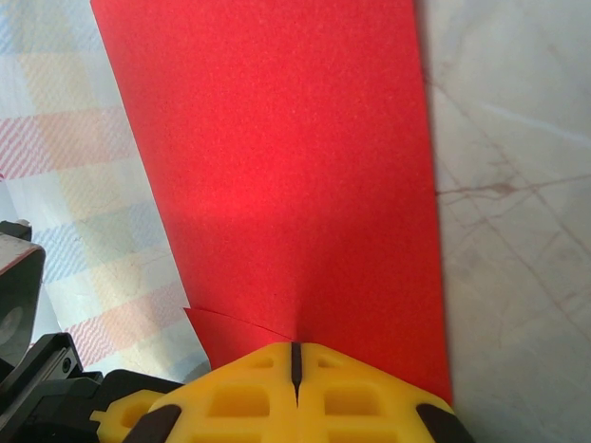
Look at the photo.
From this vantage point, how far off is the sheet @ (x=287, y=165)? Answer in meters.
0.077m
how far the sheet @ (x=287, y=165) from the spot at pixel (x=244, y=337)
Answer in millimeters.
62mm
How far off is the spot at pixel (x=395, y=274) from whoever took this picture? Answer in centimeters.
6.5cm
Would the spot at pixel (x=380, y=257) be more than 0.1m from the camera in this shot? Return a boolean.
false
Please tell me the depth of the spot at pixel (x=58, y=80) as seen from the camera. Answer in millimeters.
178mm
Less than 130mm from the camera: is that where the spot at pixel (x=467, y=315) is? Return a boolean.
true
